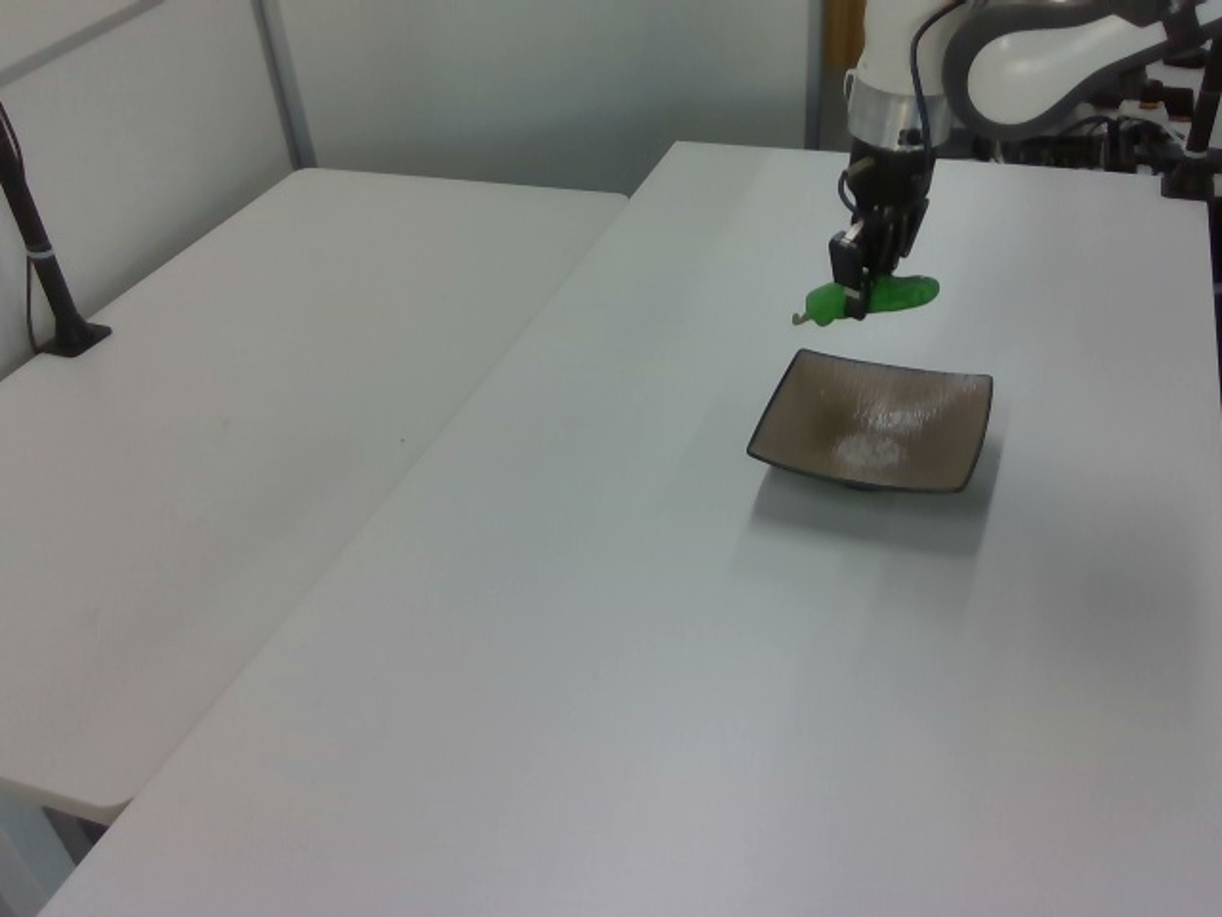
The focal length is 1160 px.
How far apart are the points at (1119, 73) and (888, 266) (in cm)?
31.9
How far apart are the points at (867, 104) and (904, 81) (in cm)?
3.8
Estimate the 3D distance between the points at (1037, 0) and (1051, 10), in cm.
2.8
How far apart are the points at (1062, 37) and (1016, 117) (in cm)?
6.1
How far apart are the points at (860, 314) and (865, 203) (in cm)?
12.3
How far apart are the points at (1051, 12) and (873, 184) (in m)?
0.227
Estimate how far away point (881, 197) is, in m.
1.032
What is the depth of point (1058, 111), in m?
0.860
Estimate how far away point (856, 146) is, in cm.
103.3
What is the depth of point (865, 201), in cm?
104.1
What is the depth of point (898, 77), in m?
0.960
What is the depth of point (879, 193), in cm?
103.0
